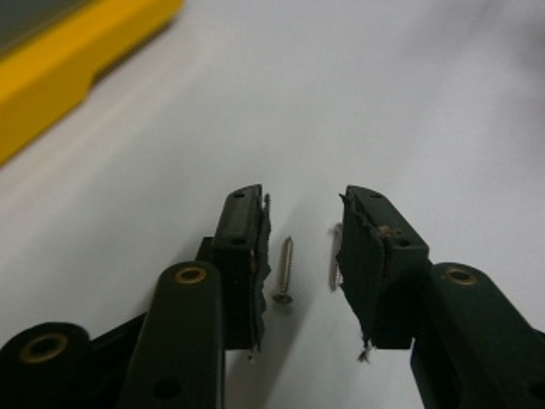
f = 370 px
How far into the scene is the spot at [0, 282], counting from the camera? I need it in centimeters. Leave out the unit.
11.2
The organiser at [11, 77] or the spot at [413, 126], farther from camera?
spot at [413, 126]
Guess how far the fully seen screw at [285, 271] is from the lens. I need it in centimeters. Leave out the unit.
12.6
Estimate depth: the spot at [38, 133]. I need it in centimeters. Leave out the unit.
13.9
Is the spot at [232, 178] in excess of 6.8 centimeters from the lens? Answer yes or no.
yes
